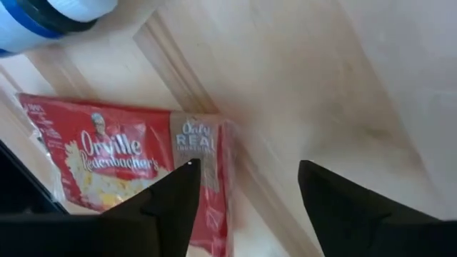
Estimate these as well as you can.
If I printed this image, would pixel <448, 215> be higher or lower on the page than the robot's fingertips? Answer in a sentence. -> In the image, pixel <448, 215> appears lower than the robot's fingertips.
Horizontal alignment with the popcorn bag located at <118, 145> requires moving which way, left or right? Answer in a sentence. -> In the photo, the popcorn bag located at <118, 145> is found to the left of the gripper.
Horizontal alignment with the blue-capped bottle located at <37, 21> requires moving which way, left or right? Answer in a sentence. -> In the photo, the blue-capped bottle located at <37, 21> is found to the left of the gripper.
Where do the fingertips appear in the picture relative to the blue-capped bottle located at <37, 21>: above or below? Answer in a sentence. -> In the picture, the fingertips are below the blue-capped bottle located at <37, 21>.
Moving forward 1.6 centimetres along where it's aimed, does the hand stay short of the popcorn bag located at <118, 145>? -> Yes
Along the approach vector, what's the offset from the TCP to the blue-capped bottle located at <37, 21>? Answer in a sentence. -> The gripper's remaining advance to be level with the blue-capped bottle located at <37, 21> is 0.5 inches.
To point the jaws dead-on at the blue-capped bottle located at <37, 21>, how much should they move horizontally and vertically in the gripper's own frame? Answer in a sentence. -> The sideways and vertical offset from the gripper's axis to the blue-capped bottle located at <37, 21> is 3.7 inches left and 2.6 inches up.
